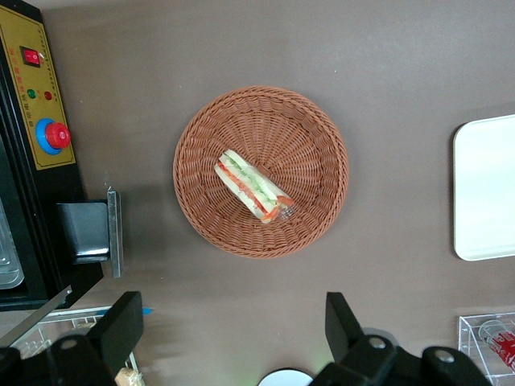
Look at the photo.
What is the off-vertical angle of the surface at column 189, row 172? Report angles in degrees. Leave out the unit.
30
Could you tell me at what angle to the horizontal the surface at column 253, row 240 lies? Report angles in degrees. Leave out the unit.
51
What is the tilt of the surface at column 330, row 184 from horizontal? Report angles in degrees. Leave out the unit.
61
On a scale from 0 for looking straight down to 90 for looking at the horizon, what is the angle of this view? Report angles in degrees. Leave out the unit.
15
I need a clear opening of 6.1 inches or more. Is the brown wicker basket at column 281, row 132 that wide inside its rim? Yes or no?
Yes.
